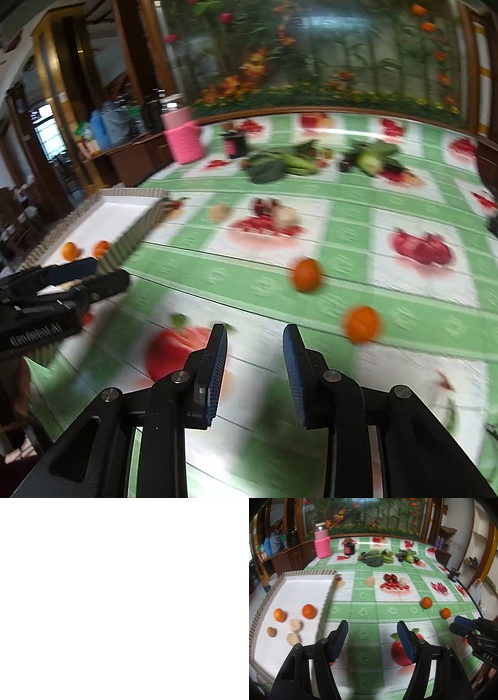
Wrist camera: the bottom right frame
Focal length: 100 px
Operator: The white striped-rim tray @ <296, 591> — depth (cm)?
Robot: I'd say 22 centimetres.
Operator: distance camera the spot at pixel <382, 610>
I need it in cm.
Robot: Roughly 22 centimetres.
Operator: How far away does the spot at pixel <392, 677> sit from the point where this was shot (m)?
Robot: I'd estimate 0.12 metres.
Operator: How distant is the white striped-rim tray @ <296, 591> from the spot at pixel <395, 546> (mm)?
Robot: They're about 579 millimetres apart.
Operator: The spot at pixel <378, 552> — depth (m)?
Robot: It's 0.42 metres away.
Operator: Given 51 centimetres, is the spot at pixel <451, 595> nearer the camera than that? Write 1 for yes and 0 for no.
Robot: 1
